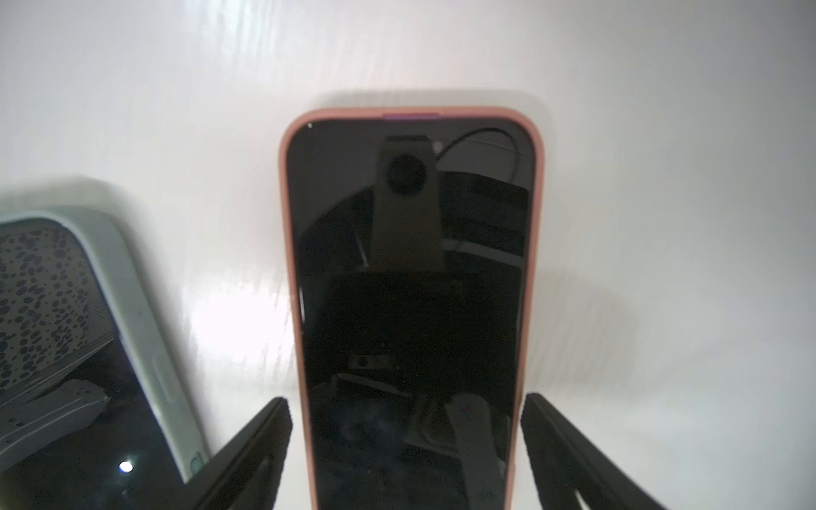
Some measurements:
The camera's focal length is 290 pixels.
In gripper-forward terms, how far away is the pink-cased black phone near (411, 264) from the tips? Answer in millimeters.
About 14 mm.
Shift the hand to face the pink-cased black phone: how much over and up or down? Answer in millimeters.
Correction is 1 mm right and 45 mm up.
